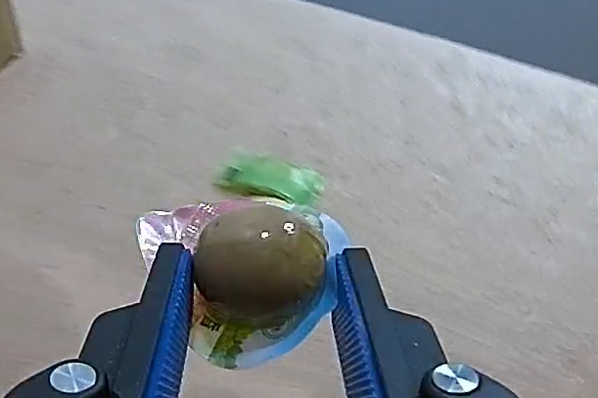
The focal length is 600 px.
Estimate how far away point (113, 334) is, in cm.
9.4
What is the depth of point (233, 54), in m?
0.363
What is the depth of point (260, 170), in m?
0.285
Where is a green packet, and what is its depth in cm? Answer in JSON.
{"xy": [249, 175], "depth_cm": 28.4}
